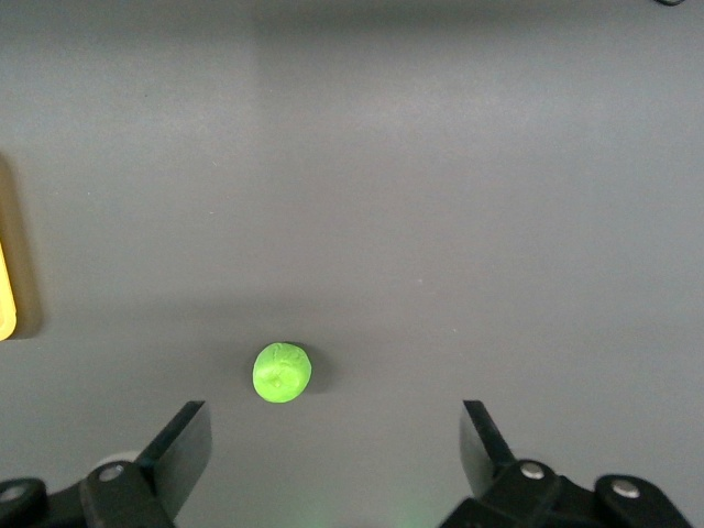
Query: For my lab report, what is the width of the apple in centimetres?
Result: 7.7cm
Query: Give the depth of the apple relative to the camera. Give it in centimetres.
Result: 54.2cm
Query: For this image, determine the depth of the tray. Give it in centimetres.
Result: 56.2cm
